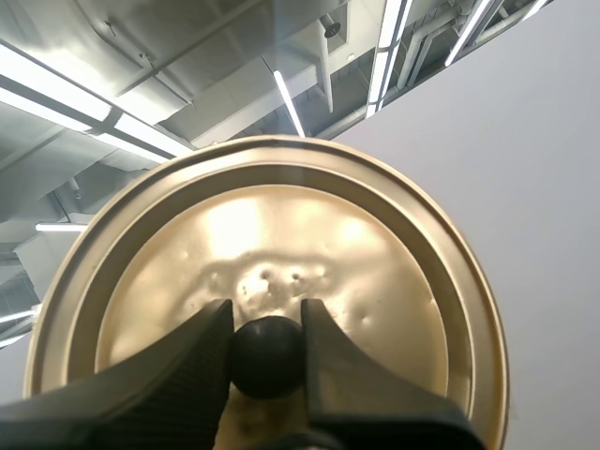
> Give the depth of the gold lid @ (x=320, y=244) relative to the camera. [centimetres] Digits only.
14.5
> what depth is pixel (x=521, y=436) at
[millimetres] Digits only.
359
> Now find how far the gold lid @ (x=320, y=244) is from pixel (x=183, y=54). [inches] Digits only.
102.0
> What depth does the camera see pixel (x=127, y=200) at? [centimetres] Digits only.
14.1
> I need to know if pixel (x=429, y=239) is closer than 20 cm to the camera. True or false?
true
